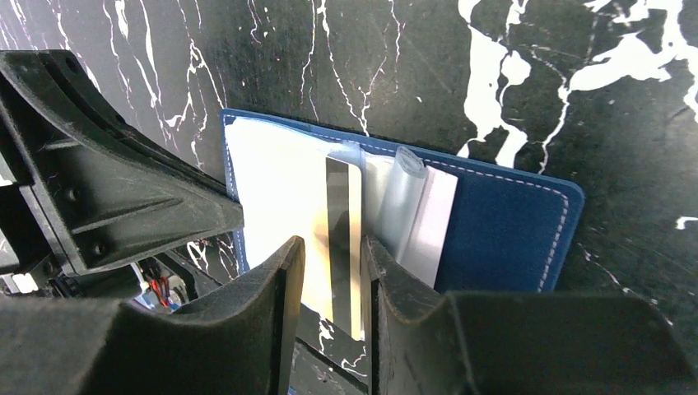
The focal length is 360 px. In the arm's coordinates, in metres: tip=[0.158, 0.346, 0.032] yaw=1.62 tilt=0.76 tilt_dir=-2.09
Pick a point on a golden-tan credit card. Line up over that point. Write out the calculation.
Golden-tan credit card: at (354, 239)
Spot straight below the gripper: (341, 235)
Offset right in the image: about 0.006 m
Offset up in the image: about 0.001 m
Image right, in the arm's axes = (cos(yaw), sin(yaw)) = (cos(1.62), sin(1.62)) = (-0.049, 0.999)
Image up, in the arm's axes = (-sin(yaw), cos(yaw)) = (-0.999, -0.049)
Move = offset right * image right + offset up * image up = 0.006 * (-0.049, 0.999) + 0.001 * (-0.999, -0.049) = (-0.001, 0.006) m
Goal = tip + move = (0.158, 0.346) + (-0.001, 0.006) = (0.157, 0.352) m
Length of the move = sqrt((-0.001)^2 + 0.006^2) = 0.006 m
Lined up before moving (within 0.02 m)? 0.006 < 0.02, so yes
